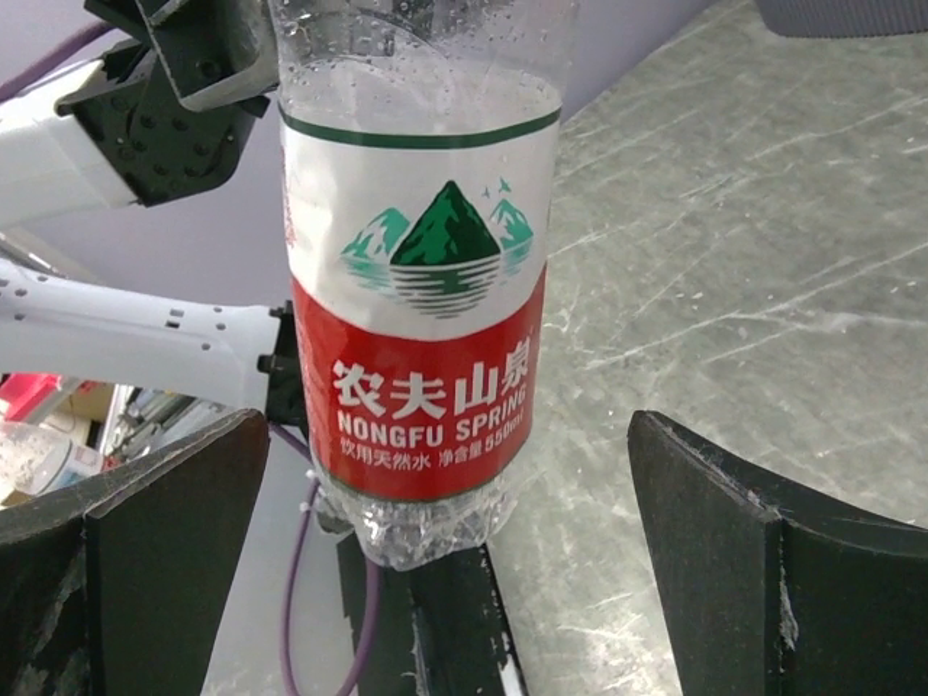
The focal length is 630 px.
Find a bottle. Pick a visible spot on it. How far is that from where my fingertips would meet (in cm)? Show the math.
Where the fingertips would meet: at (448, 424), depth ≈ 14.9 cm
Bottle: at (32, 456), depth ≈ 62.7 cm
Forward = object depth - fingertip depth = 62.7 - 14.9 = 47.8 cm
Right of the fingertips ≈ -43.7 cm
Down from the fingertips ≈ 9.3 cm
Distance = √(forward² + right² + down²) = √(47.8² + (-43.7)² + 9.3²) = 65.4 cm
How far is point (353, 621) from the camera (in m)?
0.46
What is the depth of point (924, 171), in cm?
38.1
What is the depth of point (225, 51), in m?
0.17
